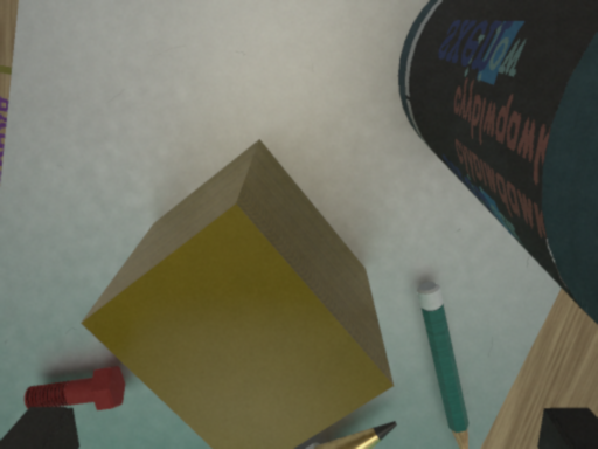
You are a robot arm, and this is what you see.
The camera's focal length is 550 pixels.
1. Of the bolt at (81, 391) and the block at (247, 312), which is a longer way from the camera? Format: JSON
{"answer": "bolt"}
2. Please tell me the depth of the pencil at (444, 360) as seen from the camera. Give it in cm. Format: JSON
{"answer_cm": 21.6}
3. With point (278, 47) as zero, what's the depth of point (9, 344) in cm? Format: JSON
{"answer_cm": 4.1}
